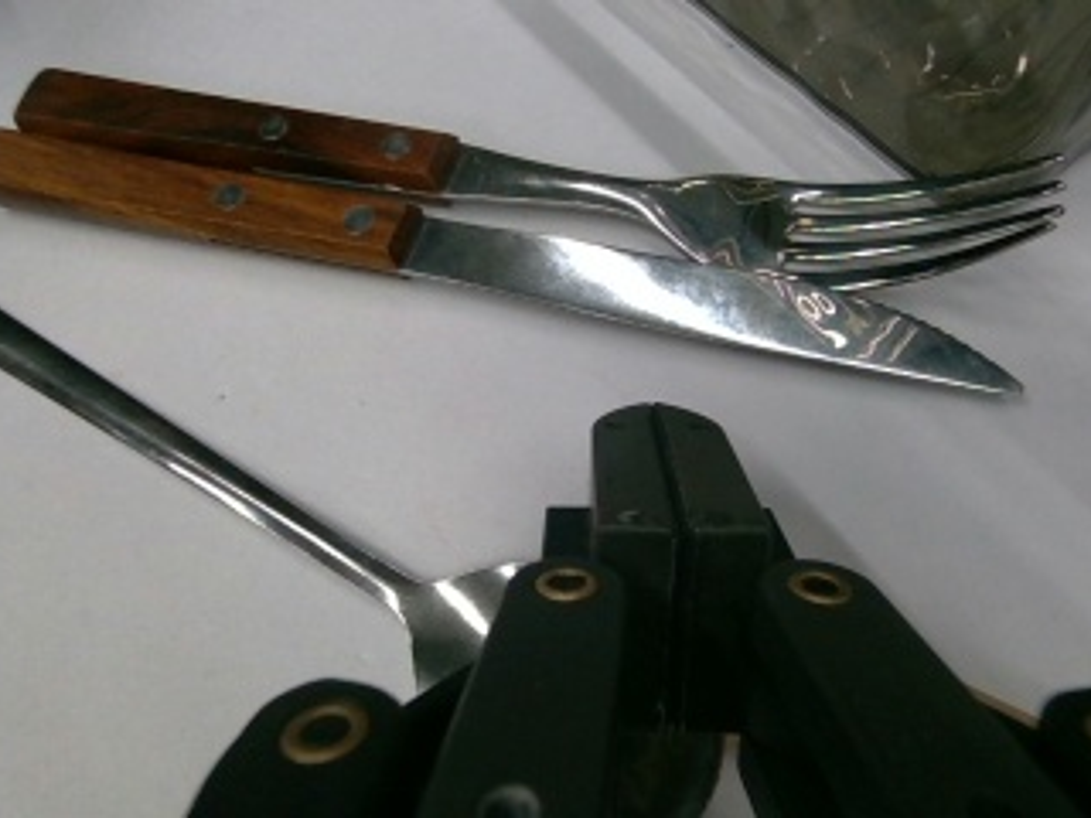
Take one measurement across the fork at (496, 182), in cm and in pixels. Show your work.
Physical span ≈ 17.3 cm
Edges: (138, 151), (1042, 231)
Apparent span = √((1042 - 138)² + (231 - 151)²) = 908 px
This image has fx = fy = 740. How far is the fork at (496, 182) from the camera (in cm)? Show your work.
Depth = focal length × physical span / apparent span = 740 × 17.3 / 908 = 14.1 cm
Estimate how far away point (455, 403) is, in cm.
13.0
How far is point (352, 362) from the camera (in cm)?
13.5
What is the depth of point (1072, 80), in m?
0.107
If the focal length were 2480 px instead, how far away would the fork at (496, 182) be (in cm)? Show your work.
Depth = focal length × physical span / apparent span = 2480 × 17.3 / 908 = 47.3 cm
